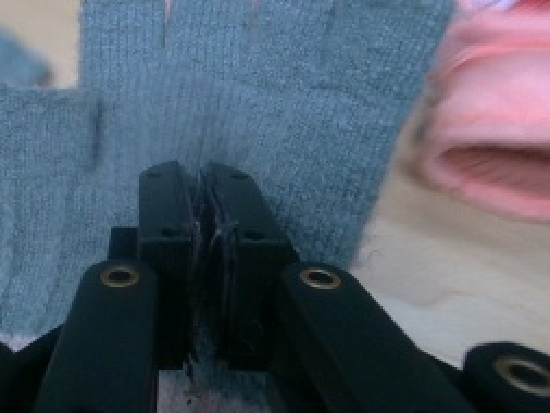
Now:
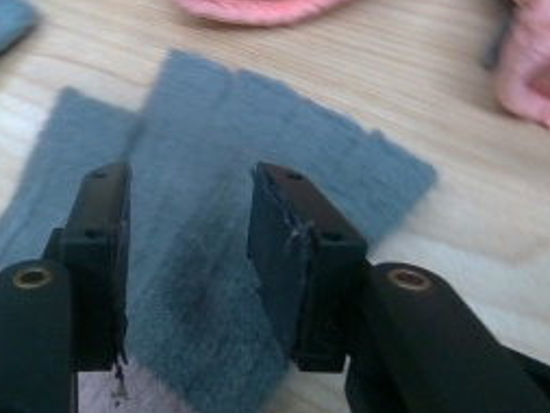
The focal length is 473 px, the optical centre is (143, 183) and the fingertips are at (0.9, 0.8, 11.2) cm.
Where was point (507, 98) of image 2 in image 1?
[426, 173]
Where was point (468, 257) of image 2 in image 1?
[386, 299]
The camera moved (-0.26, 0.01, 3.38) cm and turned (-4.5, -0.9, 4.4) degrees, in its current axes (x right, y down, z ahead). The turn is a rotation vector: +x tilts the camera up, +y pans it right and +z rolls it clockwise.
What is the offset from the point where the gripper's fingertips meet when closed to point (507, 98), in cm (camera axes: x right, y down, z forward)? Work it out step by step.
In image 1: (426, 173)
Lens distortion: small
With the camera's turn undone = (426, 173) rotated by (4.5, 0.9, -4.4) degrees = (435, 113)
Disparity in x = 435 - 507 = -72 px
Pixels from centre = 435 - 143 = 292 px
Depth = (focal length * move right - pixels from centre * move ahead) / disparity = (473 * (-0.26) - 292 * 3.38) / (-72) = (-122.98 - 986.96) / (-72) = -1109.94 / (-72) = 15.4 cm
Right of the camera ~ 12.0 cm
Down from the camera ~ -2.8 cm
Offset = (right, down, depth) - fingertips = (12.0, -2.8, 15.4) - (0.9, 0.8, 11.2) = (11.1, -3.6, 4.2) cm
If I closed now, would that point be between the fingertips? no
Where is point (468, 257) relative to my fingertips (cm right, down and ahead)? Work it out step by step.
In image 1: (386, 299)
Lens distortion: small
With the camera's turn undone = (386, 299) rotated by (4.5, 0.9, -4.4) degrees = (399, 242)
Disparity in x = 399 - 468 = -69 px
Pixels from centre = 399 - 143 = 256 px
Depth = (focal length * move right - pixels from centre * move ahead) / disparity = (473 * (-0.26) - 256 * 3.38) / (-69) = (-122.98 - 865.28) / (-69) = -988.26 / (-69) = 14.3 cm
Right of the camera = (x - centre x) * depth / focal length = (468 - 143) * 14.3 / 473 = 9.8 cm
Down from the camera = (y - centre y) * depth / focal length = (257 - 183) * 14.3 / 473 = 2.2 cm
Offset = (right, down, depth) - fingertips = (9.8, 2.2, 14.3) - (0.9, 0.8, 11.2) = (8.9, 1.4, 3.1) cm
If I closed now, would that point be between the fingertips? no
